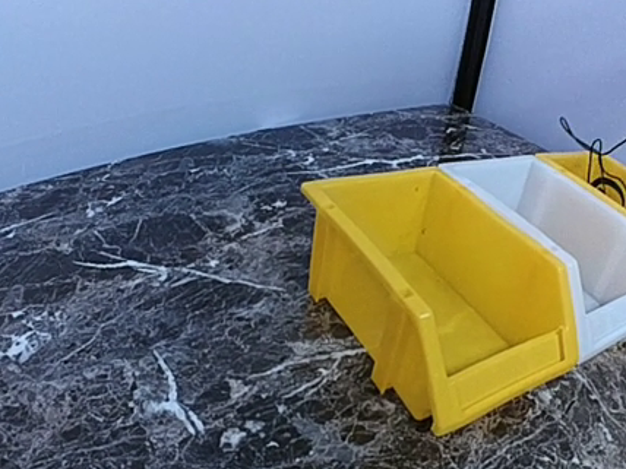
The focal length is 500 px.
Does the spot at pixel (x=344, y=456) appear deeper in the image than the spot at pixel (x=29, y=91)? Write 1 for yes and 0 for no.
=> 0
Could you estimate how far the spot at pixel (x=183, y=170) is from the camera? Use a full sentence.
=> In camera coordinates, the spot at pixel (x=183, y=170) has a depth of 515 mm.
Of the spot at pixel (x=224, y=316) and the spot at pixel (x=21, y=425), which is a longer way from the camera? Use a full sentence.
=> Checking the spot at pixel (x=224, y=316) against the spot at pixel (x=21, y=425), the farther from the camera turns out to be the spot at pixel (x=224, y=316).
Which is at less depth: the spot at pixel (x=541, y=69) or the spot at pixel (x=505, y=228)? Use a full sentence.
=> Looking at the spot at pixel (x=541, y=69) and the spot at pixel (x=505, y=228), the camera sits closer to the spot at pixel (x=505, y=228).
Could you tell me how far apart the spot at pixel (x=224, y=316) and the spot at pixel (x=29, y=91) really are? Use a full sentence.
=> The distance separating the spot at pixel (x=224, y=316) and the spot at pixel (x=29, y=91) is roughly 338 mm.
